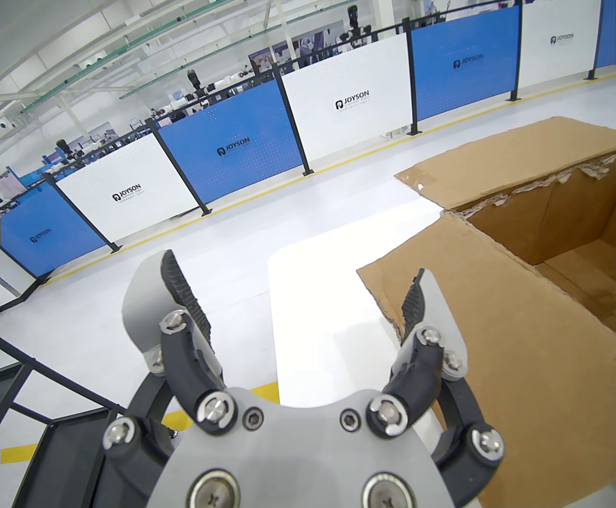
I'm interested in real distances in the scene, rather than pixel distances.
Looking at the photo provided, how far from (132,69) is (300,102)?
21.088 ft

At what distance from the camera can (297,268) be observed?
1.637ft

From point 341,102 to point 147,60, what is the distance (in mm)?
6537

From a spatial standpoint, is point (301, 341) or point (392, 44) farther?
point (392, 44)

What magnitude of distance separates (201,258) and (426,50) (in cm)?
308.4

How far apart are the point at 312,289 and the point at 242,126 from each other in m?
2.562

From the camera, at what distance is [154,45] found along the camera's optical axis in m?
5.528

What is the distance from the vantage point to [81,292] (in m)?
2.299

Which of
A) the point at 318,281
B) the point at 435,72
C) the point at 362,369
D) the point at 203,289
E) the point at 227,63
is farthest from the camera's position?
the point at 227,63

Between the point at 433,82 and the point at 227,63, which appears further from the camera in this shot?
the point at 227,63

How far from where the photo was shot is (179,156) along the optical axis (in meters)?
2.499

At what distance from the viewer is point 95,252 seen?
2.977m

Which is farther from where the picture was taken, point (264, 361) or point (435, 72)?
point (435, 72)

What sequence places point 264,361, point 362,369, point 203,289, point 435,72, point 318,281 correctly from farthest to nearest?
point 435,72
point 203,289
point 264,361
point 318,281
point 362,369

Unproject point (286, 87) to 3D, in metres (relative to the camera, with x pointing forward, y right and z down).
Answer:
(2.285, -0.126, -1.745)

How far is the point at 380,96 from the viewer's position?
2445mm

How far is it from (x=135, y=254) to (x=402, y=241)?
117.26 inches

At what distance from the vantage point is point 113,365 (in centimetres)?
141.7

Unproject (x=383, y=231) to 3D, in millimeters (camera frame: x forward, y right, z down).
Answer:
(507, 188, -61)

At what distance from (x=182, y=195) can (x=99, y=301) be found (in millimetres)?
1406

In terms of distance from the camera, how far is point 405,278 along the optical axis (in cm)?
23.7

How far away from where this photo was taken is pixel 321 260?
1.633 ft

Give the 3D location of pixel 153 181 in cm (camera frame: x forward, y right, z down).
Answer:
(256.7, -165.8, -88.5)
